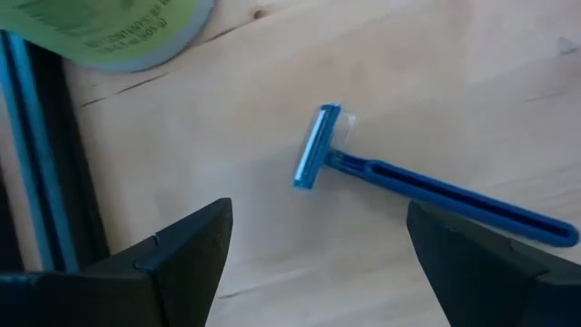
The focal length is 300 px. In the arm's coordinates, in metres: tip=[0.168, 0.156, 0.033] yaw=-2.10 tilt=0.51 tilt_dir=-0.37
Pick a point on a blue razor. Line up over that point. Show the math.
Blue razor: pixel (497, 213)
Going straight down, the gripper lands at: (320, 217)
Offset right in the picture ≈ 0.079 m
Offset up in the picture ≈ 0.001 m
Picture right, in the arm's axes = (cos(yaw), sin(yaw)) = (cos(-2.10), sin(-2.10)) = (-0.505, -0.863)
Picture up, in the arm's axes = (-sin(yaw), cos(yaw)) = (0.863, -0.505)
Move = offset right × picture right + offset up × picture up = 0.079 × (-0.505, -0.863) + 0.001 × (0.863, -0.505) = (-0.039, -0.069) m
Goal = tip + move = (0.168, 0.156) + (-0.039, -0.069) = (0.129, 0.087) m
Distance to move = √((-0.039)² + (-0.069)²) = 0.079 m
Lined up before moving (within 0.02 m)? 0.079 ≥ 0.02, so no
